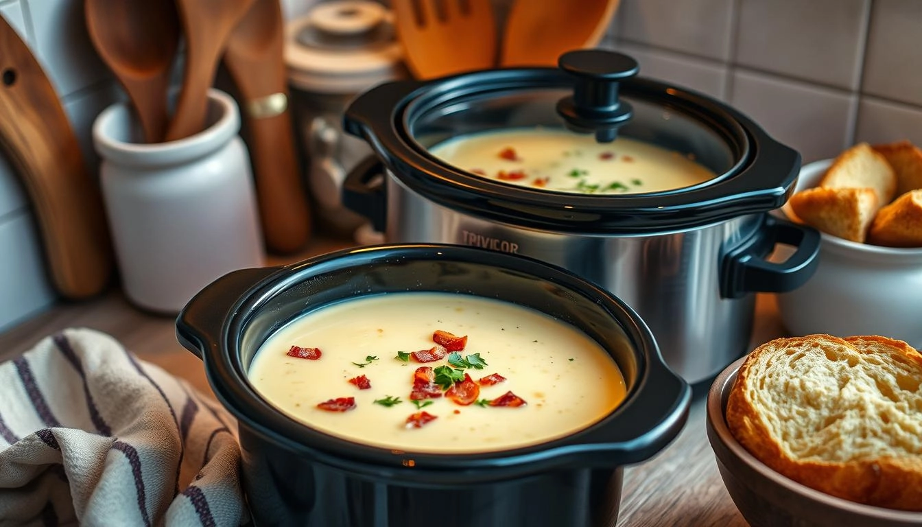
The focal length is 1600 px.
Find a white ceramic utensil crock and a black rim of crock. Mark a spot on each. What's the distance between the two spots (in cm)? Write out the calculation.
White ceramic utensil crock: pixel (178, 204), depth ≈ 129.4 cm
Black rim of crock: pixel (466, 465), depth ≈ 84.6 cm
Difference across the image ≈ 27.9 cm
Depth difference = 129.4 - 84.6 = 44.8 cm
Distance = sqrt(difference across the image^2 + depth difference^2) = sqrt(27.9^2 + 44.8^2) = 52.8 cm
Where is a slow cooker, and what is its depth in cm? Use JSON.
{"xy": [597, 230], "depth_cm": 104.7}
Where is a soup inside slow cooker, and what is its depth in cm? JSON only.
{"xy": [455, 385], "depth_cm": 95.5}
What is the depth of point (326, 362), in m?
0.985
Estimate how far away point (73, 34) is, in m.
1.312
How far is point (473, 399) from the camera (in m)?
0.946
